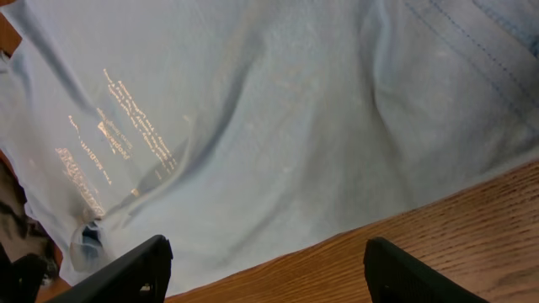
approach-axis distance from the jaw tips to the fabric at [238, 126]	116 millimeters.
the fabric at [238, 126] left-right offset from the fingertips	Left 21 millimeters.
